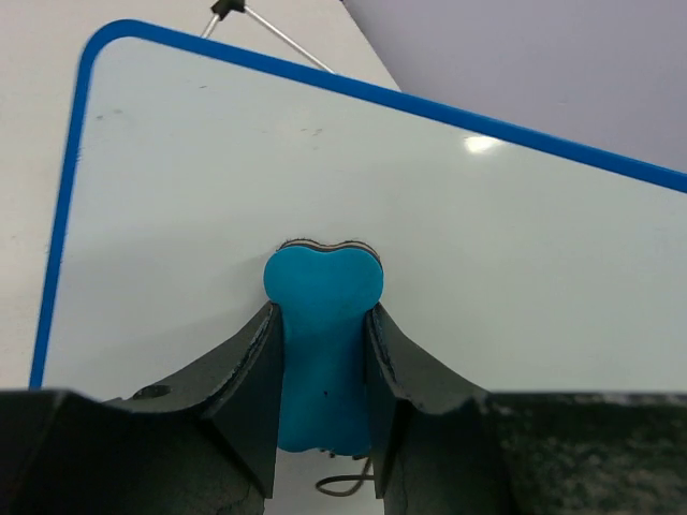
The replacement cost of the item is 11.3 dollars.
Q: How far off is the surface at (552, 321) from whoever took this picture? Give it in cm. Reply in plain English.
A: Its depth is about 15.1 cm.
Q: Tell me the distance from the viewpoint to the surface at (614, 81). Give it in cm. Reply in plain English.
A: The camera is 48.4 cm from the surface at (614, 81).
Q: For the surface at (230, 35) and the surface at (17, 43), whose distance to the camera is larger? Reply in plain English.
A: The surface at (230, 35) is further away.
Q: depth from camera for the blue eraser located at (323, 281)
Give it in cm. Reply in plain English.
A: 13.3 cm.
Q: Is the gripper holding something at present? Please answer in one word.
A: Yes
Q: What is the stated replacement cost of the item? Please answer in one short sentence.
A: The stated replacement cost is 11.3 dollars.
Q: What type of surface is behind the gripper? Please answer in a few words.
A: A glossy white board
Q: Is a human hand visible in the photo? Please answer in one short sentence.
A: No, a human hand is not visible in the photo.
